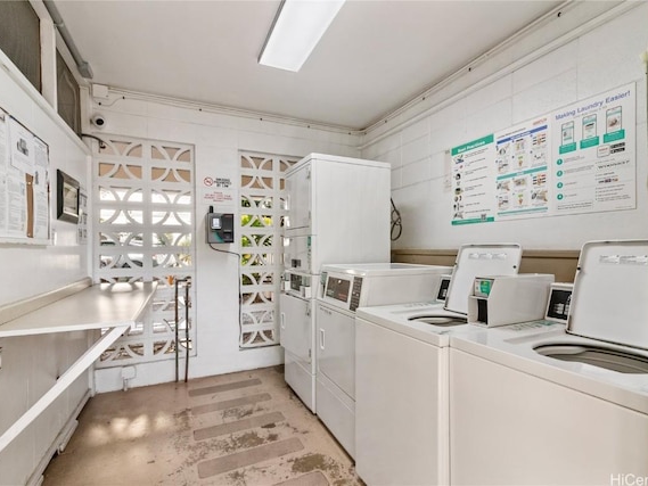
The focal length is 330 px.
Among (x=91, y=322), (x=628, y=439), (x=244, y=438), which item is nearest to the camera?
(x=628, y=439)

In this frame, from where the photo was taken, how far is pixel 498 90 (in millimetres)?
2304

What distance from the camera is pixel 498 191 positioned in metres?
2.30

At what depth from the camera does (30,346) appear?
5.74 ft

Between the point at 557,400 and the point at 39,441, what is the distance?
98.6 inches

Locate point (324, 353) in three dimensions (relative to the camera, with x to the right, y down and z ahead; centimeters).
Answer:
(0, 82, 246)

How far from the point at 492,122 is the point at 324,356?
2.11m

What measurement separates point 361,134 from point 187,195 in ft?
7.03

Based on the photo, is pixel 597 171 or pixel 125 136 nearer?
pixel 597 171

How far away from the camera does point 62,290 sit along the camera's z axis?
2.18 meters

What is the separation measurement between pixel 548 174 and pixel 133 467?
10.2 feet

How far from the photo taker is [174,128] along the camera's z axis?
334 centimetres

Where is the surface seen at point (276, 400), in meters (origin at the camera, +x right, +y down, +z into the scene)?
(-0.41, 1.37, 2.90)

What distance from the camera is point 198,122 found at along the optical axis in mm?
3410

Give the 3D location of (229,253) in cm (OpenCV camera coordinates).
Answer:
(-98, 11, 349)

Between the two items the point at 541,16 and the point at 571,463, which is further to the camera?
the point at 541,16

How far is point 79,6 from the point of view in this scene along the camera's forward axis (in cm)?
207

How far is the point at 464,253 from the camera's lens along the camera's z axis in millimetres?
2239

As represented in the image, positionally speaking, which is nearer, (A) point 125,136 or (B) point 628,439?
(B) point 628,439

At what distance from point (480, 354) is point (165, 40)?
2.76 metres

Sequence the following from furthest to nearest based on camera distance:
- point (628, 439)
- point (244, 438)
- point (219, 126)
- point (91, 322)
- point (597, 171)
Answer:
1. point (219, 126)
2. point (244, 438)
3. point (597, 171)
4. point (91, 322)
5. point (628, 439)

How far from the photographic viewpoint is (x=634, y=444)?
0.77 m

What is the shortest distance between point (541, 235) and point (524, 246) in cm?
14
